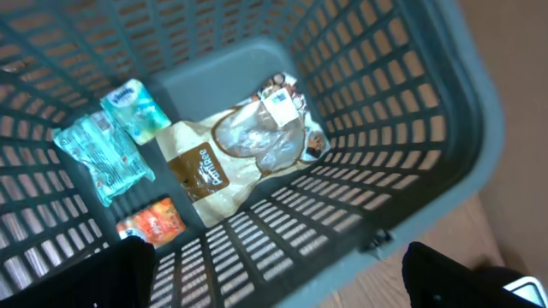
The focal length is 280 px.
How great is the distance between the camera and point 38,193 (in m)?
0.283

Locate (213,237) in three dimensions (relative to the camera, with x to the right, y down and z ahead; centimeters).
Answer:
(-8.1, 10.8, 36.4)

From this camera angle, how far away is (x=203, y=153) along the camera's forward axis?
15.25 inches

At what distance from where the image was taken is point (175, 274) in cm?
31.0

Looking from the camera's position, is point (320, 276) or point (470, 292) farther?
point (320, 276)

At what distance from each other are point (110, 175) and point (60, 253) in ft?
0.353

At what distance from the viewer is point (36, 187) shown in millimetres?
284

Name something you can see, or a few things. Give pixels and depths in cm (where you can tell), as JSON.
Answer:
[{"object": "brown-and-cream pouch", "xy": [232, 154], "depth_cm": 39.6}, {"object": "grey mesh basket", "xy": [428, 128]}, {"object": "orange packet", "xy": [152, 224], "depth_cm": 36.7}]

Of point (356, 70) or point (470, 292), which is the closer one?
point (470, 292)

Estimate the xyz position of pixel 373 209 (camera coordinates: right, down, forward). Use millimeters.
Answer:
(88, 48, 248)

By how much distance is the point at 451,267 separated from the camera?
73 mm

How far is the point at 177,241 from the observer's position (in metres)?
0.394

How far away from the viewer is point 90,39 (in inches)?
10.15

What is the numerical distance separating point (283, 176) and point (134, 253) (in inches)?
13.93

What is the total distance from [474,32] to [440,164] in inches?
15.98

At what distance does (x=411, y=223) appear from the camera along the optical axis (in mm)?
210

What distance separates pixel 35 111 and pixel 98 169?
0.090 meters
